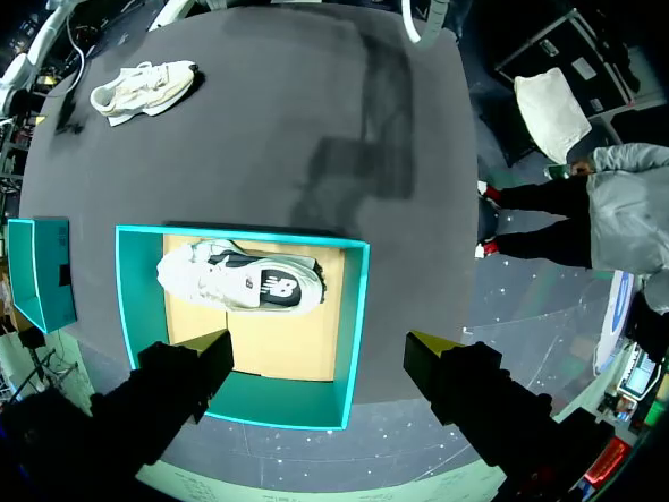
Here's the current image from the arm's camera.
By how much does the camera's distance to the spot at (330, 92) exceed its distance to the shoebox at (355, 316)?

3.6 in

I need to know which is nearer the camera, the spot at (362, 220) or the spot at (445, 439).

the spot at (362, 220)

From the viewpoint of this shot, is the spot at (295, 99) under 20 in away?

yes

Of the spot at (435, 263) and the spot at (498, 249), is the latter farther from the camera?

yes

